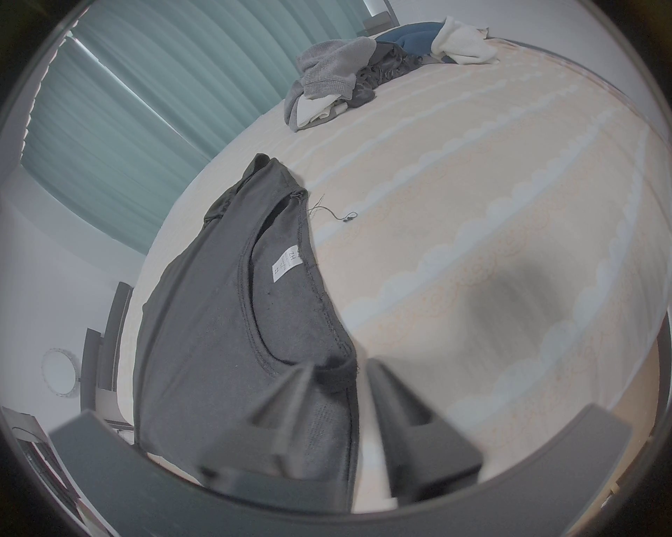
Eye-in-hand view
(1) Estimate how far pixel column 341, row 279 lies from pixel column 430, row 192 in the physical scene. Answer in centimetres. Just the number.
Solution: 9.2
(2) camera to pixel column 331, row 294 distance pls
Answer in centimetres. Just the number.
Solution: 12.4
(3) How far into the scene is pixel column 341, row 279, counting from the camera? Answer in centimetres. Just the number.
Solution: 12.5
(4) How far apart, point to point, are pixel column 331, row 294 and pixel column 313, row 298? Answer in centimetres. Just the number.
Solution: 1.3
